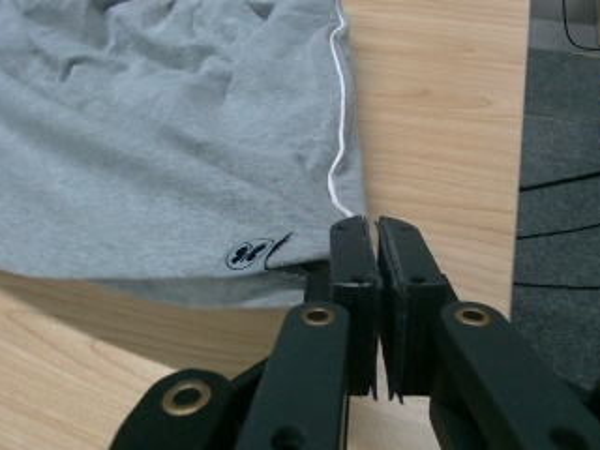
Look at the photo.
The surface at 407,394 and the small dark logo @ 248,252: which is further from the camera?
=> the small dark logo @ 248,252
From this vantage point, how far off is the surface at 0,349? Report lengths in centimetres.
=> 20.2cm
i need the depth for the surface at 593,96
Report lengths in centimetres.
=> 114.0cm
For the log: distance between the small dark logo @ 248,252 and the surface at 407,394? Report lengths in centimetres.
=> 12.0cm
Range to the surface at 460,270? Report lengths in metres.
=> 0.193m
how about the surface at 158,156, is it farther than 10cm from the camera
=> yes
